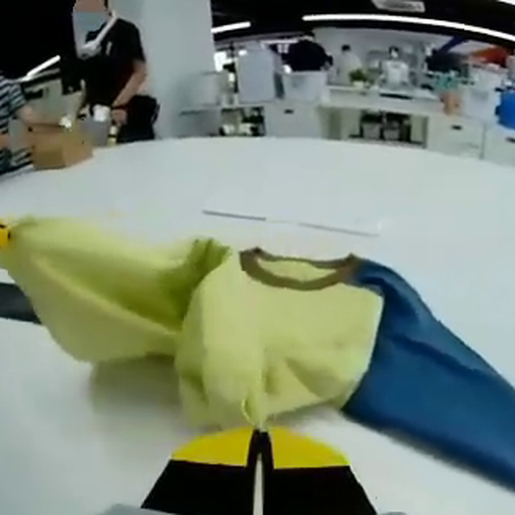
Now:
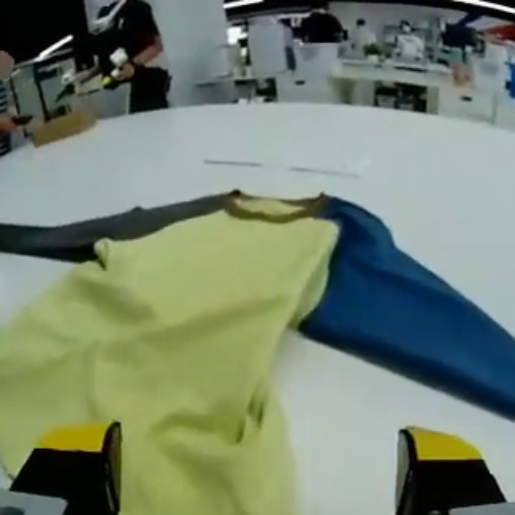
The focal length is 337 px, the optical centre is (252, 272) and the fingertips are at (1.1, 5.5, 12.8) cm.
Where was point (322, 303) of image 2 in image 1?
[366, 380]
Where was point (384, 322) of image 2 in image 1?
[425, 402]
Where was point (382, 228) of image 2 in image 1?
[417, 300]
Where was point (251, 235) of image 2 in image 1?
[288, 305]
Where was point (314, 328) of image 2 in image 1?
[358, 408]
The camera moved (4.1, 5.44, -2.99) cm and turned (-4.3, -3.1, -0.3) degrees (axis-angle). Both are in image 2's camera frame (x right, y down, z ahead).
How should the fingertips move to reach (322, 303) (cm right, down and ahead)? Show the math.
In image 1: (366, 380)
Lens distortion: too large to triangulate
Depth by eye ≈ 26.6 cm
Right of the camera ≈ 5.7 cm
Down from the camera ≈ 2.5 cm
Offset = (right, down, depth) - fingertips = (5.7, 2.5, 26.6) - (1.1, 5.5, 12.8) = (4.6, -3.0, 13.8) cm
Between the fingers? no
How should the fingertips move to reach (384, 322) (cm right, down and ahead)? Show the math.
In image 1: (425, 402)
Lens distortion: too large to triangulate
Depth by eye ≈ 23.9 cm
Right of the camera ≈ 10.0 cm
Down from the camera ≈ 3.8 cm
Offset = (right, down, depth) - fingertips = (10.0, 3.8, 23.9) - (1.1, 5.5, 12.8) = (8.9, -1.7, 11.1) cm
Between the fingers? no
